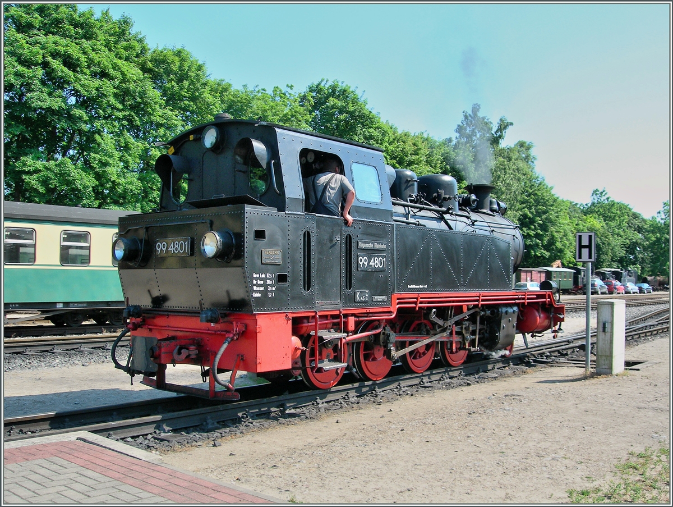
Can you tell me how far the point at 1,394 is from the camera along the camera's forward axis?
5184 mm

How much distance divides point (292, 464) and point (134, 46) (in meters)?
23.1

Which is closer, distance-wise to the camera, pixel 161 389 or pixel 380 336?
pixel 161 389

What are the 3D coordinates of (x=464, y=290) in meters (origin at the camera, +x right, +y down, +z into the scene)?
(2.26, 0.65, 9.47)

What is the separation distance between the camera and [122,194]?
20438 mm

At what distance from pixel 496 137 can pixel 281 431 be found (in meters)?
43.3

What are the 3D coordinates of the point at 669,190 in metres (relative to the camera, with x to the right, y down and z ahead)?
(4.69, -0.88, 7.55)

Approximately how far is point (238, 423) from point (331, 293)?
75.5 inches

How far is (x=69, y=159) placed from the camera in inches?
779

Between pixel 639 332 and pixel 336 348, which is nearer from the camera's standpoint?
pixel 336 348

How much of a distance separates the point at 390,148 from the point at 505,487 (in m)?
29.4

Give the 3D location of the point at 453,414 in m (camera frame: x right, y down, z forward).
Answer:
(1.55, 2.12, 7.08)

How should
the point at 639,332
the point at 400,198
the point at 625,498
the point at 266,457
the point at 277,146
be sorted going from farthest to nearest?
the point at 639,332, the point at 400,198, the point at 277,146, the point at 266,457, the point at 625,498

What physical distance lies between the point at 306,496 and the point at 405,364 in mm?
5105

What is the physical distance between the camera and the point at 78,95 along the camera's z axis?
20750 millimetres

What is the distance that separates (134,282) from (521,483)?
201 inches

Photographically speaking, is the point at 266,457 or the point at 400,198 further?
the point at 400,198

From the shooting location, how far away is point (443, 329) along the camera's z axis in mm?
9414

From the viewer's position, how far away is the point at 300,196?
251 inches

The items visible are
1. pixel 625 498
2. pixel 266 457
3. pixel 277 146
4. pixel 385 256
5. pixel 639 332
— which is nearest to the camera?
pixel 625 498

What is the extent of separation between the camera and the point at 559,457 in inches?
210

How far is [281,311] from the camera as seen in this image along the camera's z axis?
6043 millimetres

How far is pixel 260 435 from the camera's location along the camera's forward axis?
6.16 m
